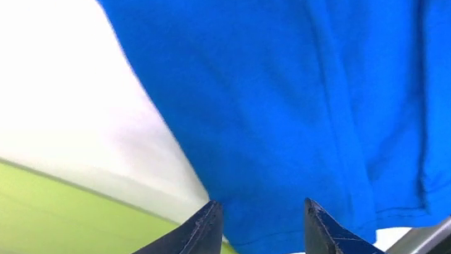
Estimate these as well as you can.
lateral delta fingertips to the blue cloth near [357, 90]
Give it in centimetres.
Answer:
5.1 centimetres to the right to line up with the blue cloth near [357, 90].
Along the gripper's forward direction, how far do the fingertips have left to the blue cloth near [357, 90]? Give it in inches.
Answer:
It's 2.5 inches.
